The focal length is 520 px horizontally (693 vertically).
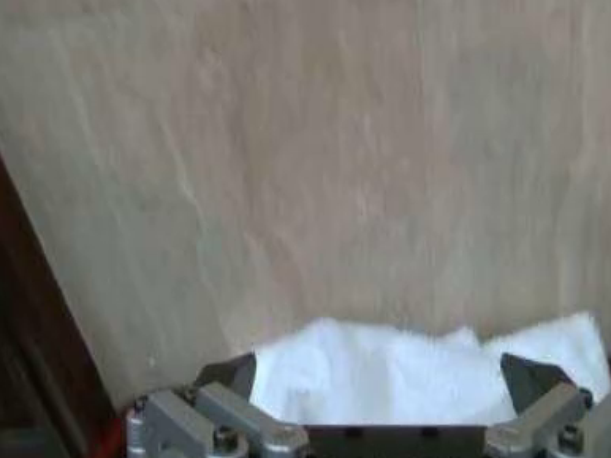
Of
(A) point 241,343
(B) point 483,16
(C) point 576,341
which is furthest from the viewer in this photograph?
(A) point 241,343

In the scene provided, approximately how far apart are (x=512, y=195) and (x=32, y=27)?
0.864 feet

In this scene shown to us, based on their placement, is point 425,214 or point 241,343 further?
point 241,343

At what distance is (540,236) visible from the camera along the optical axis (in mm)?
284

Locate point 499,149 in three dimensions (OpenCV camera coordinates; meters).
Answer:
(0.104, -0.032, 0.264)

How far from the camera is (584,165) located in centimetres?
25.9

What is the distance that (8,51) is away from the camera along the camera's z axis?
0.28 meters

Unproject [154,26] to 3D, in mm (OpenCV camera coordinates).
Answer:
(-75, -77, 264)

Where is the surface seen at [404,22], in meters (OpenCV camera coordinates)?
(0.048, -0.074, 0.240)

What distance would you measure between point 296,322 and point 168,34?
15.9 cm

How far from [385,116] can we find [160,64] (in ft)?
0.39

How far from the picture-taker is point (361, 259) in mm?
312

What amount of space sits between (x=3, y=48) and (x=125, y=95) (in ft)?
0.21

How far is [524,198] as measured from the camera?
0.28 m

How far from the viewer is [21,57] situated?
0.29 meters

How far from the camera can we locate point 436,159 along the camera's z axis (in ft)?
0.89

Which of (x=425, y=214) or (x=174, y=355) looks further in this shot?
(x=174, y=355)

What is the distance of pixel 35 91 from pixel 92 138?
0.112 ft

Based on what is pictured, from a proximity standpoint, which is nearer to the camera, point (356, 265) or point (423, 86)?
point (423, 86)

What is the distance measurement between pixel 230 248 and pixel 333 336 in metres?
0.08

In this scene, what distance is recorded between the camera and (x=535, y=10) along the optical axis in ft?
0.74

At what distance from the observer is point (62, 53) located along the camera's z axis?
28.0cm

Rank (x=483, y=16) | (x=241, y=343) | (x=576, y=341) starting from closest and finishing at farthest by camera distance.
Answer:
(x=483, y=16)
(x=576, y=341)
(x=241, y=343)
